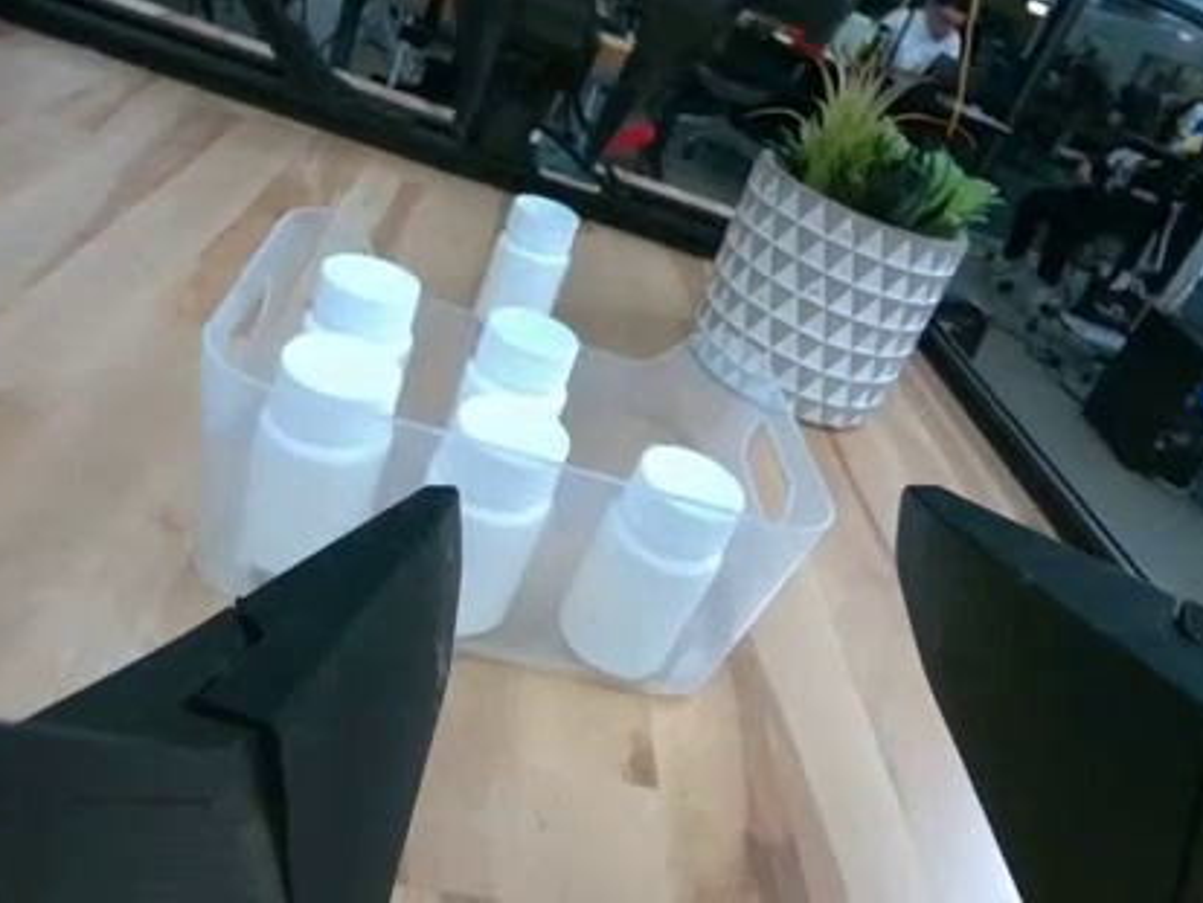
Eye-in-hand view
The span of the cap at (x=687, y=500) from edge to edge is 3.6 centimeters.
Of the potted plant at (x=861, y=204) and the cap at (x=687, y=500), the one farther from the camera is the potted plant.
